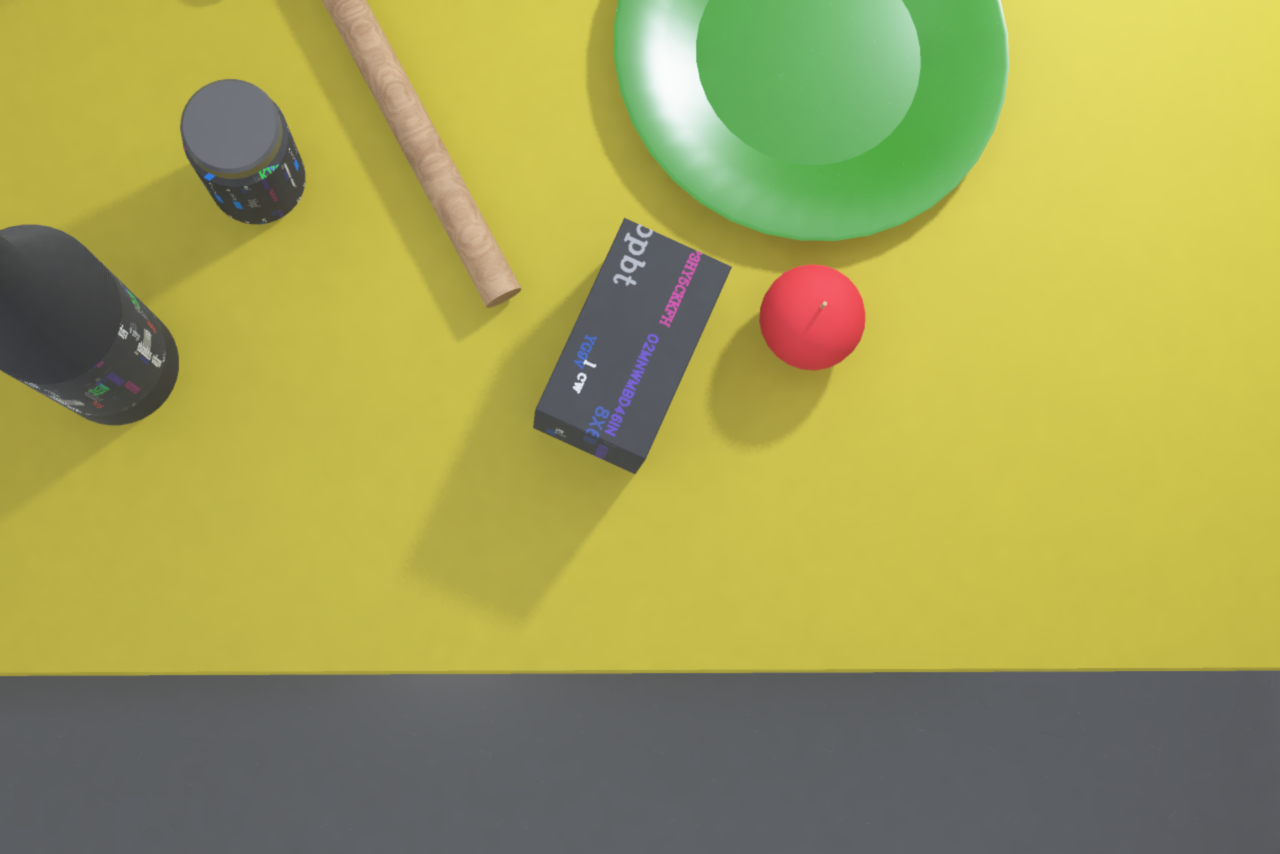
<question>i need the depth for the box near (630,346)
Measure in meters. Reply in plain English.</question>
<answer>Looks like 0.941 m.</answer>
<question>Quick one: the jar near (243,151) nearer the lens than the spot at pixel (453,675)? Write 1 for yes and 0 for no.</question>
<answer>1</answer>
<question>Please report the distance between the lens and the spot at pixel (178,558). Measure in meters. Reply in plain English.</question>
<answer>Roughly 0.977 m.</answer>
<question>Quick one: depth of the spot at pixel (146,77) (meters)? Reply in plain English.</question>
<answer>It's about 1.018 m away.</answer>
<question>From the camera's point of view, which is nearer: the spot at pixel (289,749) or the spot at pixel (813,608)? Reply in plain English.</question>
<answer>Looks like the spot at pixel (813,608).</answer>
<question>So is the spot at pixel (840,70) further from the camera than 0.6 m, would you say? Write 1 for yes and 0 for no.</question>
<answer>1</answer>
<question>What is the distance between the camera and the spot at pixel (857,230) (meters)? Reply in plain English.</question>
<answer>About 1.022 m.</answer>
